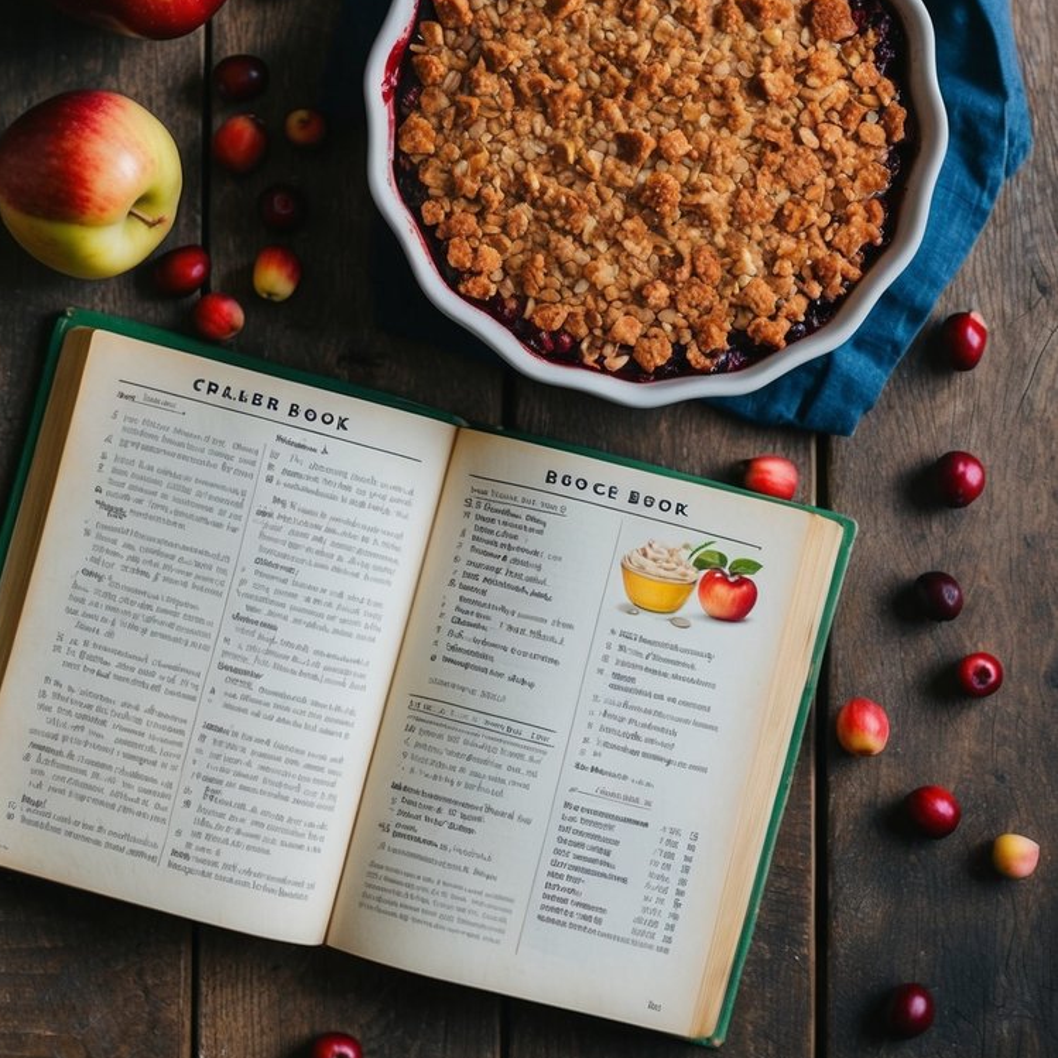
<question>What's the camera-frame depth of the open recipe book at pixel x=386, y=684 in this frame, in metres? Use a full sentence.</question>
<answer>The open recipe book at pixel x=386, y=684 appears at a camera distance of 0.848 metres.</answer>
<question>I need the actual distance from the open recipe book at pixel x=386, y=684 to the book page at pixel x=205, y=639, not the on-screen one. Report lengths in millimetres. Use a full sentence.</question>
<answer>The segment joining the open recipe book at pixel x=386, y=684 and the book page at pixel x=205, y=639 has a length of 66 millimetres.</answer>
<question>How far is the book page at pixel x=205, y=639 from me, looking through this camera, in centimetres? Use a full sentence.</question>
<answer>The book page at pixel x=205, y=639 appears at a camera distance of 85.0 centimetres.</answer>
